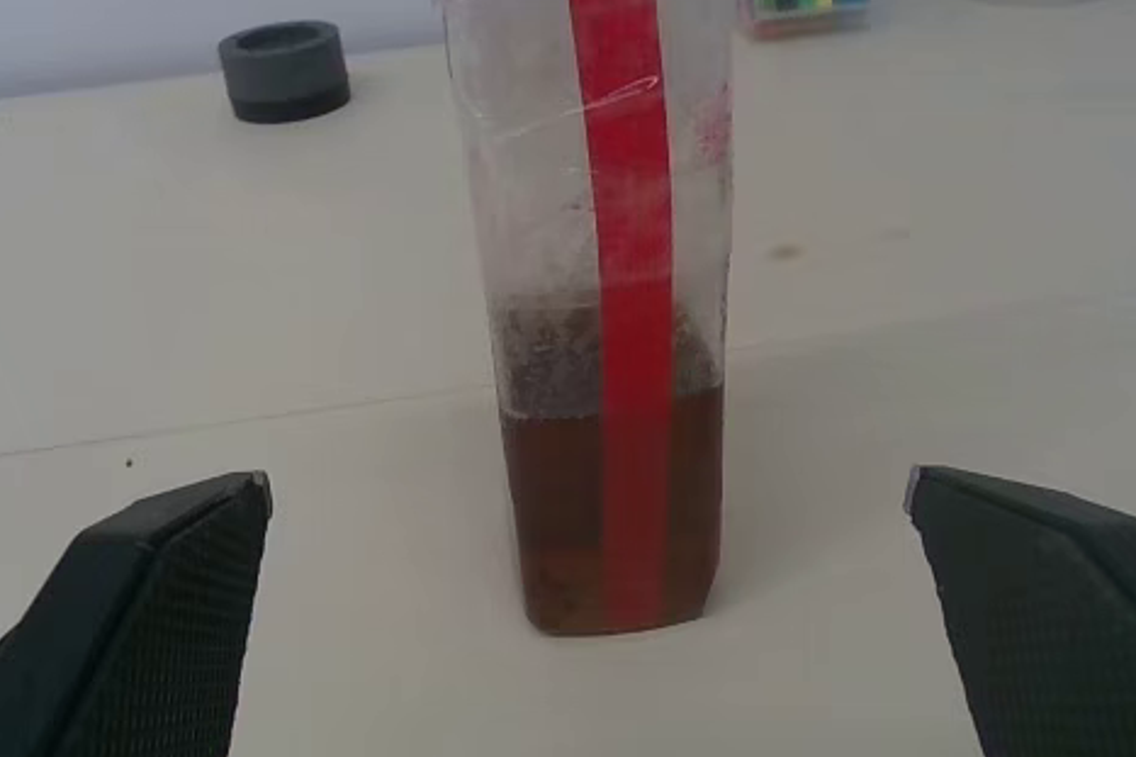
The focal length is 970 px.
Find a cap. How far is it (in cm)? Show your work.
Position in the image: (285, 69)
Endpoints: (228, 84), (345, 61)
Apparent size = sqrt((345 - 228)^2 + (84 - 61)^2) = 119 px
Physical size ≈ 6.2 cm
Depth = focal length * physical size / apparent size = 970 * 6.2 / 119 = 50.5 cm
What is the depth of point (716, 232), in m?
0.16
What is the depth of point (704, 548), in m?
0.19
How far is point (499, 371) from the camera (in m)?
0.18
